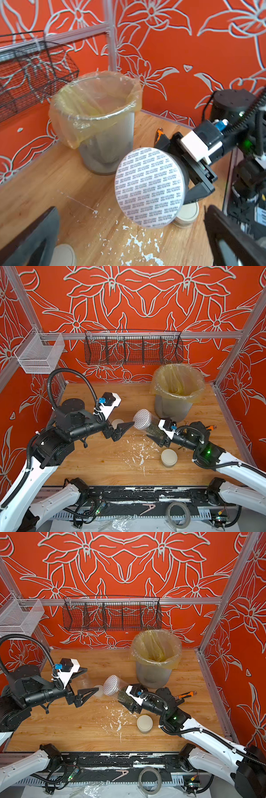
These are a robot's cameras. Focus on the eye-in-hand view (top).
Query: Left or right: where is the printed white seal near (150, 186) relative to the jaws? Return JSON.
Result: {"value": "right"}
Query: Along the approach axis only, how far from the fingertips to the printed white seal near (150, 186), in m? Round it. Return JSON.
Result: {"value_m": 0.07}
